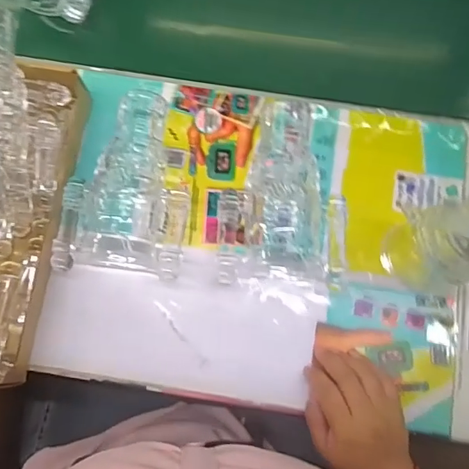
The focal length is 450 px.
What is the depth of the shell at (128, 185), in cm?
46.0
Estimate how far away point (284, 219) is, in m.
0.432
